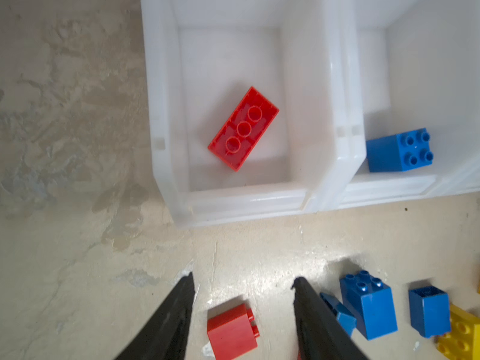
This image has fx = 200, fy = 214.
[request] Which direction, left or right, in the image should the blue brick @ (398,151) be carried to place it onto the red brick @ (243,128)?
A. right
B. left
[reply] B.
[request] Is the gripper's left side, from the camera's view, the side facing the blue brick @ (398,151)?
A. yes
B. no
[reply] B.
